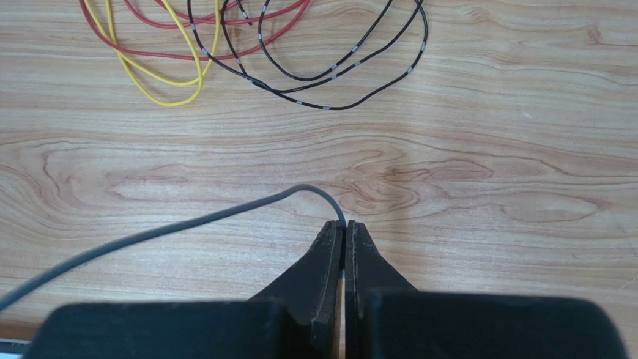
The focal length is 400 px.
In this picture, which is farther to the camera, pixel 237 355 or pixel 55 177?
pixel 55 177

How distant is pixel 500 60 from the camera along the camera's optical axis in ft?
0.602

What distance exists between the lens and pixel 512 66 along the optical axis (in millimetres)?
183

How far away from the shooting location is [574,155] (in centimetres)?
18.1

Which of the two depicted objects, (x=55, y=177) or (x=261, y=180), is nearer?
(x=261, y=180)

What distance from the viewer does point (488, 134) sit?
188mm

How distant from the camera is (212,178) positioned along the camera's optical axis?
0.217 m

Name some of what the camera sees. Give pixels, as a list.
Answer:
- thin grey cable (186, 225)

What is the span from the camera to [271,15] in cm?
20.3

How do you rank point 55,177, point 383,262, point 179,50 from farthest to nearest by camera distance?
point 55,177 → point 179,50 → point 383,262

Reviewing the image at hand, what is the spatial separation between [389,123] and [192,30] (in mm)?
115

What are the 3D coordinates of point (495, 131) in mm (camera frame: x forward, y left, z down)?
(187, -86, -23)

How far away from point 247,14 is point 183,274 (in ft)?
0.477

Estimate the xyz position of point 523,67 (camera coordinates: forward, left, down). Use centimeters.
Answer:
(18.2, -9.7, -5.3)

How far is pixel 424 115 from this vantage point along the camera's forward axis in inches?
7.58

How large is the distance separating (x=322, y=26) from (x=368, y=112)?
49 millimetres

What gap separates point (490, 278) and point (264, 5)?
0.180m

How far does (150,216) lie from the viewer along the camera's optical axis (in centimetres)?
22.6
